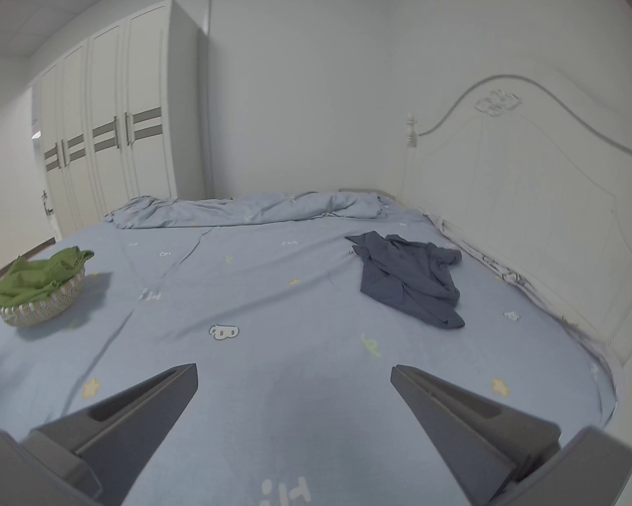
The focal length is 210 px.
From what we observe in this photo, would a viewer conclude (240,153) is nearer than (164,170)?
No

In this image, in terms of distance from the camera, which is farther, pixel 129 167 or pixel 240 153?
pixel 240 153

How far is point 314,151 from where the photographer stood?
170.7cm

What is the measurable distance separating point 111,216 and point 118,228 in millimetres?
272

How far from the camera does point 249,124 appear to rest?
157.0 cm

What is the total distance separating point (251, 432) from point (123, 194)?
6.078 feet

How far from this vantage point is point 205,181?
171.1 cm

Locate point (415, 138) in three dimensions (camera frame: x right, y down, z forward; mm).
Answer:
(605, -682, 1146)

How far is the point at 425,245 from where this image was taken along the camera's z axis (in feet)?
2.13

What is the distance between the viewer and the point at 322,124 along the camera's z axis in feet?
5.32

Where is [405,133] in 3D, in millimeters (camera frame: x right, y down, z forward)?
(613, -797, 1288)

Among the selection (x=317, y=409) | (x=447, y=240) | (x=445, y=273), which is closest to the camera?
(x=317, y=409)

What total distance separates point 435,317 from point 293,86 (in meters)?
1.88

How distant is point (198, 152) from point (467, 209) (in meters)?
1.88

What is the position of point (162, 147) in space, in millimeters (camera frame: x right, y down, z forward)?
(-1004, -728, 1127)

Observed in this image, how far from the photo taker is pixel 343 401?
23.1 centimetres

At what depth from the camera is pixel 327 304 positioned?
41.5 centimetres

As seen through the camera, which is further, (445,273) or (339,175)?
(339,175)

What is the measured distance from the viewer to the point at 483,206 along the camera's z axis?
2.231 ft

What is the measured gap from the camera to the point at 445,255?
57.4 cm

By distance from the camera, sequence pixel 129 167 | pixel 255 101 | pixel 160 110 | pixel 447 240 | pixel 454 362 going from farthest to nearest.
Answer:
1. pixel 255 101
2. pixel 129 167
3. pixel 160 110
4. pixel 447 240
5. pixel 454 362

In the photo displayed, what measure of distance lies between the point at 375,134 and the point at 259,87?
103.2cm

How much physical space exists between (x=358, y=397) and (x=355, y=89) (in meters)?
2.01
